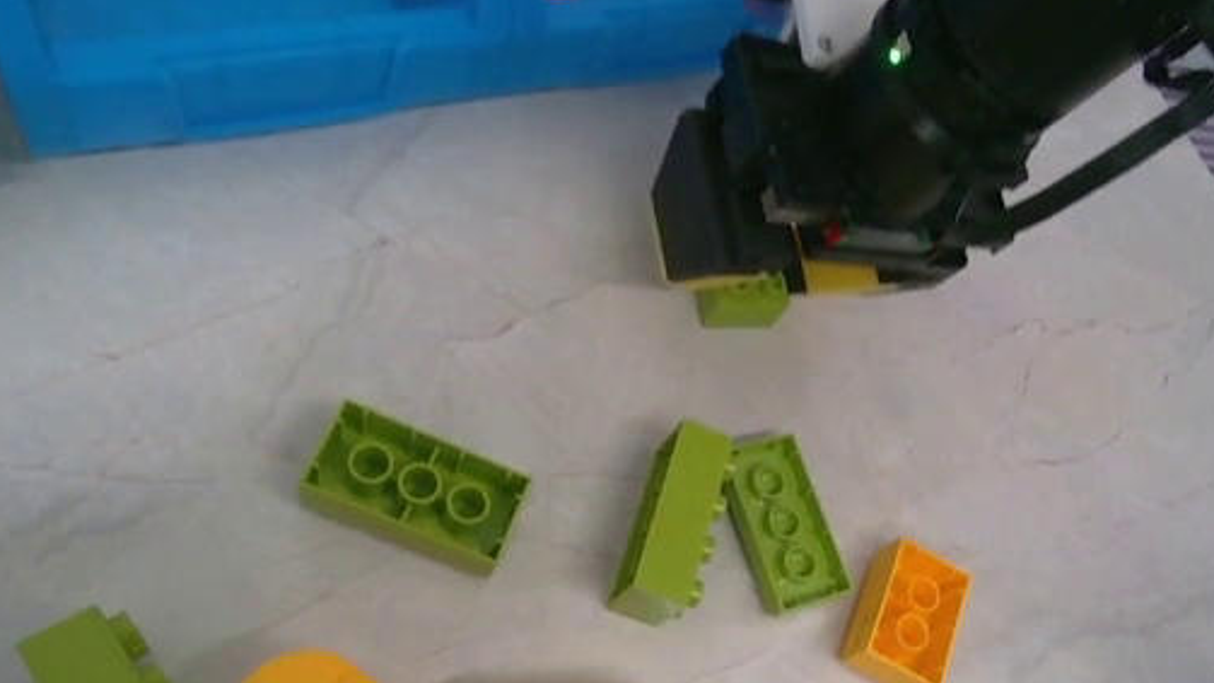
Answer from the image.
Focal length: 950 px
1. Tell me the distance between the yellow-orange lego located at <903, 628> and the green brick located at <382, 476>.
Around 18.8 cm, point to point.
